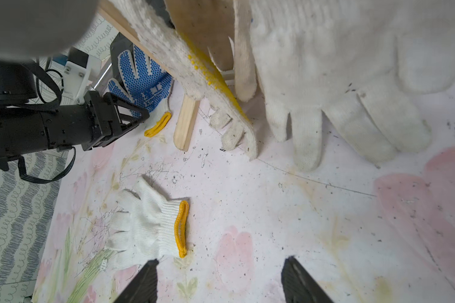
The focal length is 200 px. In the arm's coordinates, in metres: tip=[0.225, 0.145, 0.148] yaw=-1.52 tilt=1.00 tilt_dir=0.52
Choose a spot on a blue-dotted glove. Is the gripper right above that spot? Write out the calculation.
Blue-dotted glove: at (148, 83)
Going straight down, the gripper lands at: (298, 256)
Gap right in the picture ≈ -0.235 m
Gap up in the picture ≈ 0.279 m
Picture right, in the arm's axes = (cos(yaw), sin(yaw)) = (cos(-1.52), sin(-1.52)) = (0.051, -0.999)
Picture up, in the arm's axes = (-sin(yaw), cos(yaw)) = (0.999, 0.051)
Move = gap right * picture right + gap up * picture up = -0.235 * (0.051, -0.999) + 0.279 * (0.999, 0.051) = (0.267, 0.249) m
Goal = tip + move = (0.225, 0.145) + (0.267, 0.249) = (0.492, 0.394) m
Length of the move = sqrt(0.267^2 + 0.249^2) = 0.365 m
Lined up (within 0.02 m)? 0.365 >= 0.02, so no
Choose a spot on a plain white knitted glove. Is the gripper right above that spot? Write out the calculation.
Plain white knitted glove: at (148, 237)
Going straight down, the gripper lands at: (298, 256)
Gap right in the picture ≈ -0.220 m
Gap up in the picture ≈ 0.017 m
Picture right, in the arm's axes = (cos(yaw), sin(yaw)) = (cos(-1.52), sin(-1.52)) = (0.051, -0.999)
Picture up, in the arm's axes = (-sin(yaw), cos(yaw)) = (0.999, 0.051)
Move = gap right * picture right + gap up * picture up = -0.220 * (0.051, -0.999) + 0.017 * (0.999, 0.051) = (0.006, 0.221) m
Goal = tip + move = (0.225, 0.145) + (0.006, 0.221) = (0.231, 0.366) m
Length of the move = sqrt(0.006^2 + 0.221^2) = 0.221 m
Lined up (within 0.02 m)? 0.221 >= 0.02, so no
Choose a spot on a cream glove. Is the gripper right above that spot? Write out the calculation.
Cream glove: at (192, 68)
Going straight down, the gripper lands at: (298, 256)
Gap right in the picture ≈ -0.028 m
Gap up in the picture ≈ 0.131 m
Picture right, in the arm's axes = (cos(yaw), sin(yaw)) = (cos(-1.52), sin(-1.52)) = (0.051, -0.999)
Picture up, in the arm's axes = (-sin(yaw), cos(yaw)) = (0.999, 0.051)
Move = gap right * picture right + gap up * picture up = -0.028 * (0.051, -0.999) + 0.131 * (0.999, 0.051) = (0.129, 0.035) m
Goal = tip + move = (0.225, 0.145) + (0.129, 0.035) = (0.354, 0.180) m
Length of the move = sqrt(0.129^2 + 0.035^2) = 0.134 m
Lined up (within 0.02 m)? 0.134 >= 0.02, so no
